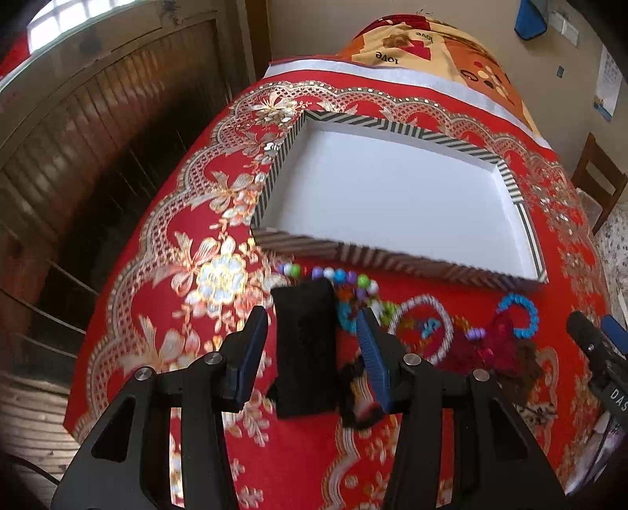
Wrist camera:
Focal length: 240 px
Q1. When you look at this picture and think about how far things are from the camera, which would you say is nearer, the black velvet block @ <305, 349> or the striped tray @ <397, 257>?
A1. black velvet block

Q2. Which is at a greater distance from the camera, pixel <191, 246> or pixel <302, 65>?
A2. pixel <302, 65>

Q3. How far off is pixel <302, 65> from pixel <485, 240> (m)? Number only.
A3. 0.464

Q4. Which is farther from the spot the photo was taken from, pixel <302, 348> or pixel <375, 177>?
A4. pixel <375, 177>

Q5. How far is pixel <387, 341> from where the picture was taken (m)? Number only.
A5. 0.090

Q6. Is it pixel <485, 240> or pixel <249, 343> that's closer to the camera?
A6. pixel <249, 343>

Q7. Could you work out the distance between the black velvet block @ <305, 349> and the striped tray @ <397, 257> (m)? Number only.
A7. 0.106

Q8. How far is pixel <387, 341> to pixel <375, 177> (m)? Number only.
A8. 0.240

